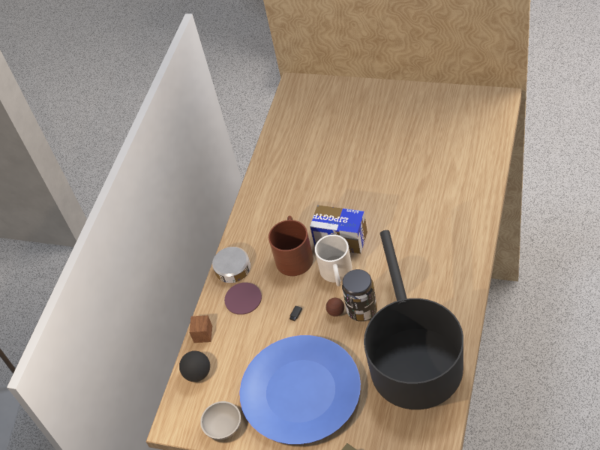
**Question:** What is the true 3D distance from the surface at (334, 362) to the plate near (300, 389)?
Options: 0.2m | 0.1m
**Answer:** 0.1m

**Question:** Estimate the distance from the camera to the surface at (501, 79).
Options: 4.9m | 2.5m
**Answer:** 2.5m

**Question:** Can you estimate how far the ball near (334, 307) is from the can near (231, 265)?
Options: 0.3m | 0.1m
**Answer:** 0.3m

